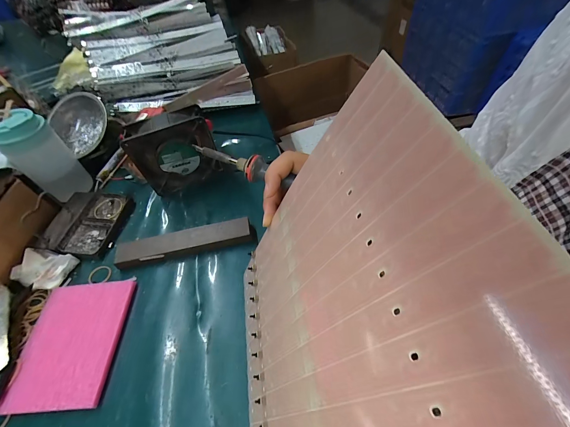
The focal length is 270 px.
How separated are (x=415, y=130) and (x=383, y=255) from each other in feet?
0.193

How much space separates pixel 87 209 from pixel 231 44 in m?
0.435

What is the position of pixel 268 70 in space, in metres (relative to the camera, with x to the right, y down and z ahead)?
(-0.091, -0.818, 1.516)

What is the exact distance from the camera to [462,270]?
0.302ft

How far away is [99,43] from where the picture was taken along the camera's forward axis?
0.550m

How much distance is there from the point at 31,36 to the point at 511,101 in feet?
5.184

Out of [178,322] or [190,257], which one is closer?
[178,322]

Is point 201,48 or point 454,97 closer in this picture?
point 201,48

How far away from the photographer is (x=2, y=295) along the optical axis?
341 millimetres

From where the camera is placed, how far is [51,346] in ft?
1.014

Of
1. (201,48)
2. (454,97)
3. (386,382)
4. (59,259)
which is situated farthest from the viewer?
(454,97)

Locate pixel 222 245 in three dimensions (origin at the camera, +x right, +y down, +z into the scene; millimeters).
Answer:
(-88, 45, 374)

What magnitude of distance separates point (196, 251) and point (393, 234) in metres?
0.310

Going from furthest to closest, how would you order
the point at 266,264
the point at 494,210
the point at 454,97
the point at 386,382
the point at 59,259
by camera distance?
the point at 454,97 → the point at 59,259 → the point at 266,264 → the point at 386,382 → the point at 494,210

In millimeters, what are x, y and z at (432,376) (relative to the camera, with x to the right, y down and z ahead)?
(52, 58, 95)

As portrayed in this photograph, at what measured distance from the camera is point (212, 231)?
0.377 m

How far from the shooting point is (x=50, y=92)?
0.681 m

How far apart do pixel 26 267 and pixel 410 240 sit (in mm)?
485

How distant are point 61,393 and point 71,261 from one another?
17.3cm

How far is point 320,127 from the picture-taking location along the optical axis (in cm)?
85.5

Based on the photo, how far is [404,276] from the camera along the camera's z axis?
0.112 metres

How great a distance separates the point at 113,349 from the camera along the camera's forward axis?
0.306 m

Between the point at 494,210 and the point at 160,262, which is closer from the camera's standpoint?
the point at 494,210
